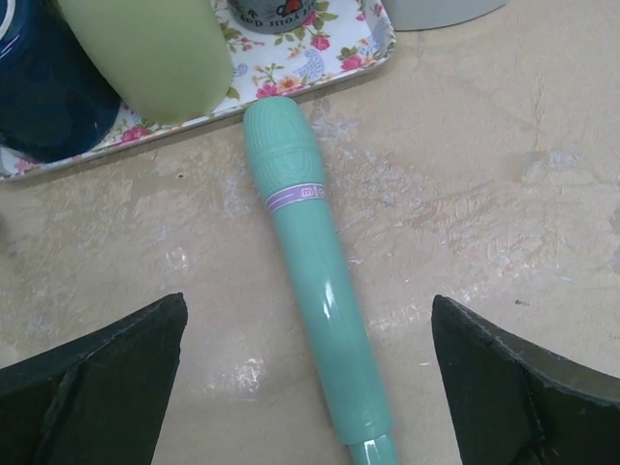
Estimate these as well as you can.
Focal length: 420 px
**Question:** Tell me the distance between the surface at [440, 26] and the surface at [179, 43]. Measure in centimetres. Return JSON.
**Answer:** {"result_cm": 18.9}

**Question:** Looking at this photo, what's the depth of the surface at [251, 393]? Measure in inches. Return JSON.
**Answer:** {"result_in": 9.7}

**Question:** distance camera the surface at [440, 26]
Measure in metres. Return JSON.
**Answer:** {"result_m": 0.305}

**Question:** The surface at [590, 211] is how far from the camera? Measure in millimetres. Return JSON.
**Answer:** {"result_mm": 261}

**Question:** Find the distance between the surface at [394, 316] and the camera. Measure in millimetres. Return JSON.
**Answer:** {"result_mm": 252}

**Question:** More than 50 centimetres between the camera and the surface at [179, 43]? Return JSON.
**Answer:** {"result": false}

